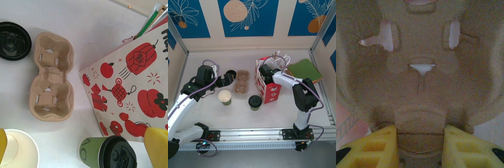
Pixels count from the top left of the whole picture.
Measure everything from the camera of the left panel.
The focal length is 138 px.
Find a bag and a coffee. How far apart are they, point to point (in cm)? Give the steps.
Bag: pixel (142, 77), depth ≈ 25.6 cm
Coffee: pixel (109, 154), depth ≈ 25.8 cm
Offset across the image ≈ 15.7 cm
Depth offset = 25.8 - 25.6 = 0.2 cm
Distance = √(offset across the image² + depth offset²) = √(15.7² + 0.2²) = 15.7 cm
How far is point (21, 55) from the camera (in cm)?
32.0
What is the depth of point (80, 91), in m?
0.40
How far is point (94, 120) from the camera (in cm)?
40.2
